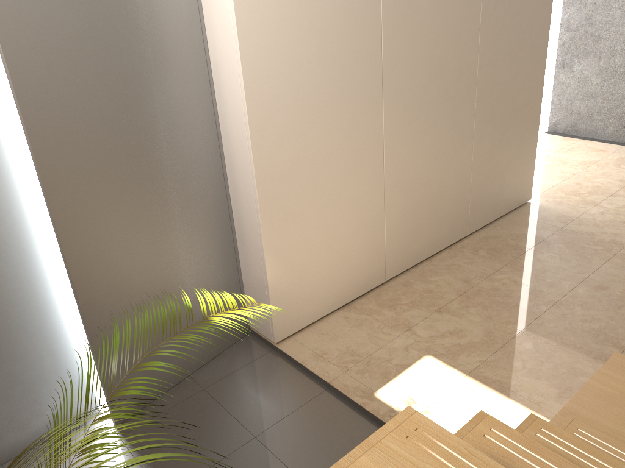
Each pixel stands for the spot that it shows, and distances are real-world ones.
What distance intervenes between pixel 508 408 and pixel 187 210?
1.55 m

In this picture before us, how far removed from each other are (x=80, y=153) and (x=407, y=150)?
1664 millimetres

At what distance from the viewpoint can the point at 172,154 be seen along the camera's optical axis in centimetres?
219

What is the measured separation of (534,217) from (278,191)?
7.17 feet

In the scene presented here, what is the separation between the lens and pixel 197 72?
7.21ft

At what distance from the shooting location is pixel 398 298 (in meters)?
2.95

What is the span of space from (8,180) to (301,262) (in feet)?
4.19

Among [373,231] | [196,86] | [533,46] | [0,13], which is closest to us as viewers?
[0,13]

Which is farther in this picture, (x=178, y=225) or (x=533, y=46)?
(x=533, y=46)

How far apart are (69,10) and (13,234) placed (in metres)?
0.79

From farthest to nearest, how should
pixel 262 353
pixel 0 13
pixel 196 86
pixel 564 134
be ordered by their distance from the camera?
pixel 564 134 → pixel 262 353 → pixel 196 86 → pixel 0 13

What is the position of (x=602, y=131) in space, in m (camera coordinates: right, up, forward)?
(2.79, 0.99, 5.21)

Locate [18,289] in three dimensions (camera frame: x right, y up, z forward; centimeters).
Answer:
(-108, -20, 198)

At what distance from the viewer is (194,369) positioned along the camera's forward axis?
2.56 m

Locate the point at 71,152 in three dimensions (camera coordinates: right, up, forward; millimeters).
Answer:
(-828, 282, 1862)

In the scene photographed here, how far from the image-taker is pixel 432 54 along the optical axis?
281cm

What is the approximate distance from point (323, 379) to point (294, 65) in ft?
4.48

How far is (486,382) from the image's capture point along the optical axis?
231 cm

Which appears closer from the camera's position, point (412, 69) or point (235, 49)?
point (235, 49)

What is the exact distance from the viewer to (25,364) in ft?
6.82

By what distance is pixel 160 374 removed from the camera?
94.4 inches

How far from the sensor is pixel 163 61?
81.3 inches

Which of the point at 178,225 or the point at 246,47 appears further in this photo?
the point at 178,225
